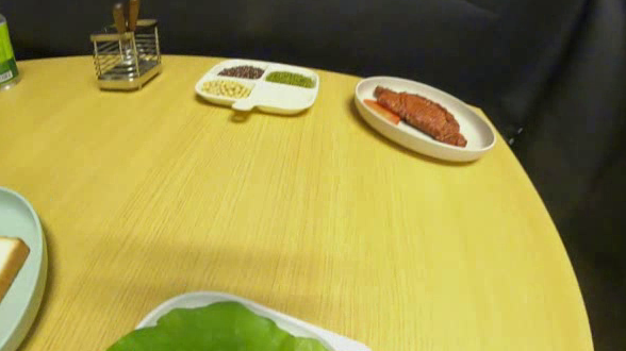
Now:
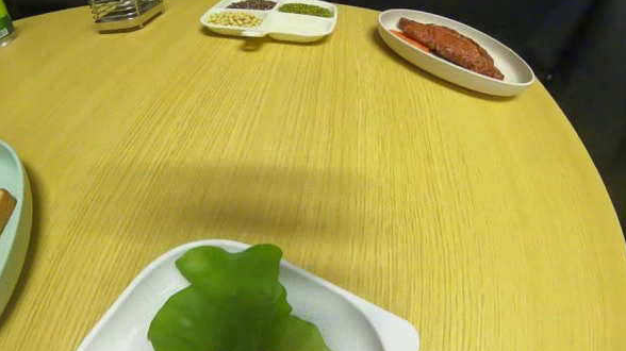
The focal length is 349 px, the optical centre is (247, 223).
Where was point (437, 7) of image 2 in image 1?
[412, 70]
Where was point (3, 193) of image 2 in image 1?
[19, 241]
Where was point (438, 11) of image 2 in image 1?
[412, 74]
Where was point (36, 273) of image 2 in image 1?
[49, 315]
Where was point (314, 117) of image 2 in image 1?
[292, 189]
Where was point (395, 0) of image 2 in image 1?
[373, 63]
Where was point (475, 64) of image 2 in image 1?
[441, 131]
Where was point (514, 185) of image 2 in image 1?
[467, 245]
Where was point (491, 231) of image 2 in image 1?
[441, 286]
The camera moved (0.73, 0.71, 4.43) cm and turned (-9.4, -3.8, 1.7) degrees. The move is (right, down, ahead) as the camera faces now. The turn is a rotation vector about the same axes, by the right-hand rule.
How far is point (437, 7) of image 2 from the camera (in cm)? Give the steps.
Same point in image 1: (412, 70)
Lens distortion: too large to triangulate
Estimated depth ≈ 43.8 cm
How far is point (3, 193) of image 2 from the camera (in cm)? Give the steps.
Same point in image 1: (19, 241)
Lens distortion: too large to triangulate
Estimated depth ≈ 19.9 cm
